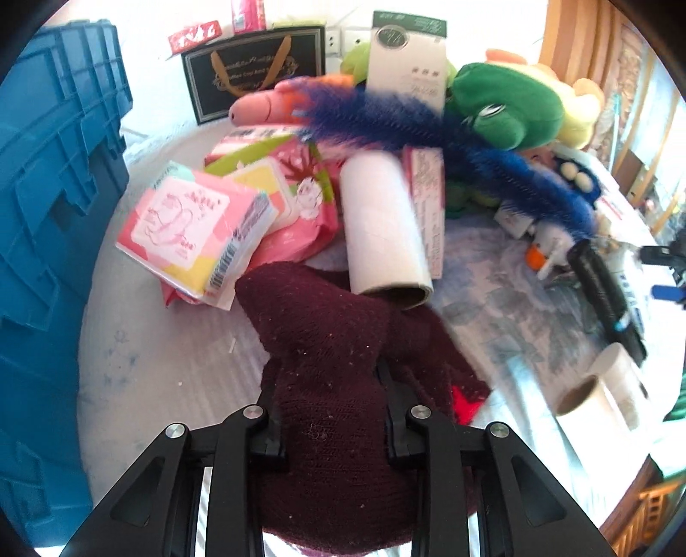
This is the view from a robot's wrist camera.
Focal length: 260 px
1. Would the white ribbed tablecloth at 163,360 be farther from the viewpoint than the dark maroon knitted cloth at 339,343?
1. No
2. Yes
2
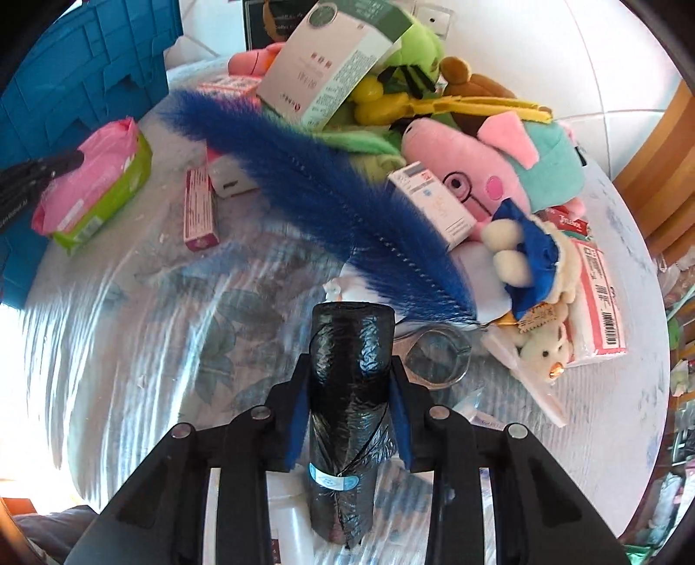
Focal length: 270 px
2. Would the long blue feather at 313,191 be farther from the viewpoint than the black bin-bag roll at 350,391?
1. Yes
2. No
1
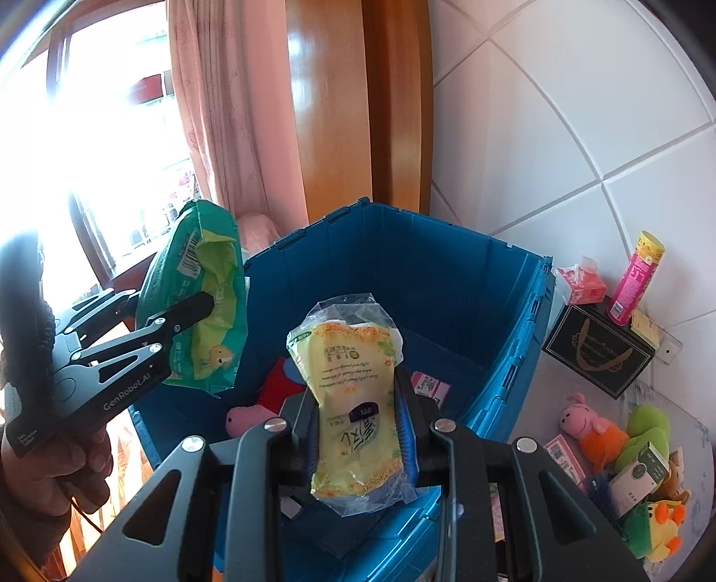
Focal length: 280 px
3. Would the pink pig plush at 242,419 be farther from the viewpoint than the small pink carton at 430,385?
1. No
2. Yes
1
